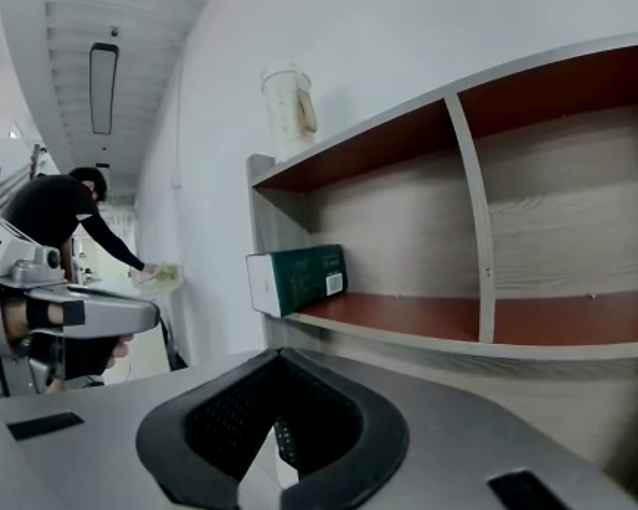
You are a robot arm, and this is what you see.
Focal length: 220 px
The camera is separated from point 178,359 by 144.8 cm.
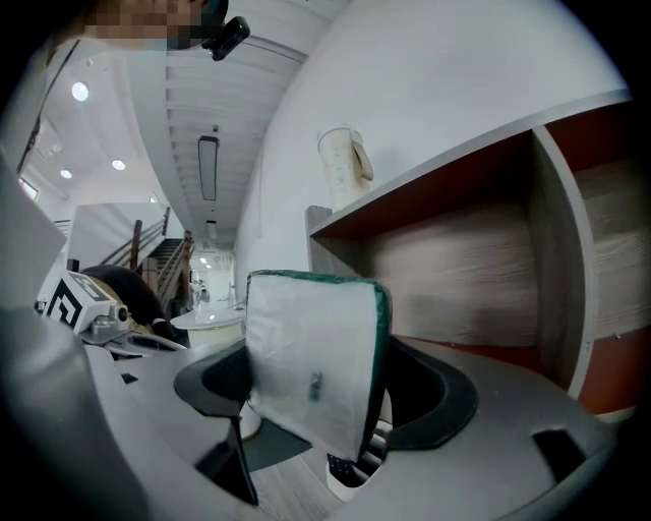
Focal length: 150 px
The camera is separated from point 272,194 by 94.6 cm.
